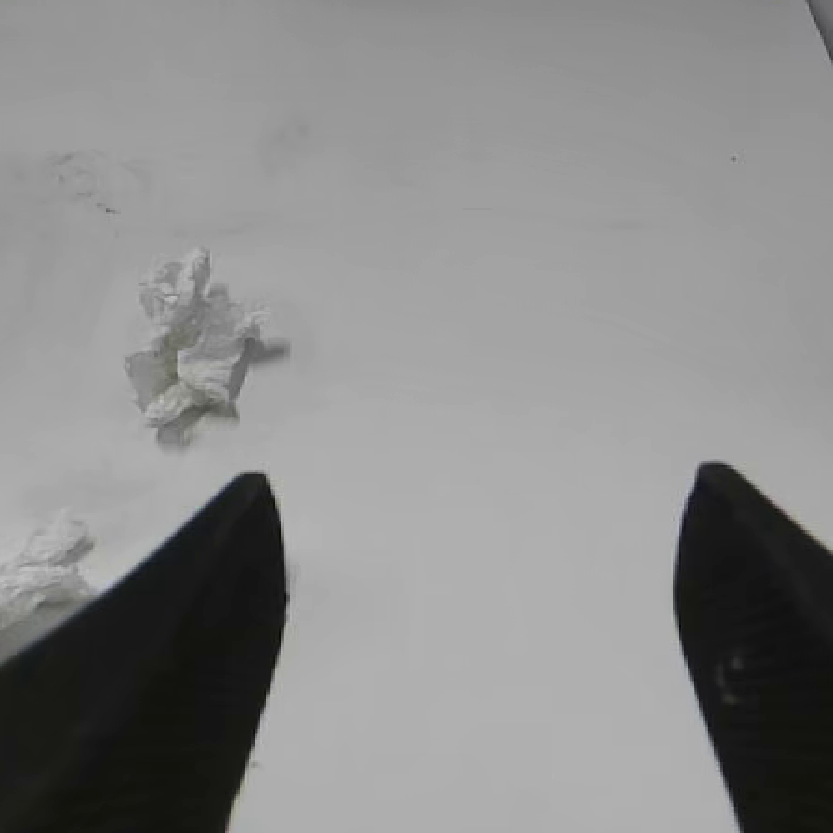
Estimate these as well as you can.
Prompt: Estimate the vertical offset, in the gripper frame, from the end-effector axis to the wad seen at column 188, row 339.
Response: down by 7.5 cm

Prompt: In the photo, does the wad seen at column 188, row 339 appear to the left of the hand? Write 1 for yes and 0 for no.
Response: 1

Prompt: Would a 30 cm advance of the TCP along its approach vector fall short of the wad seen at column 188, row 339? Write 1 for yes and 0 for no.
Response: 0

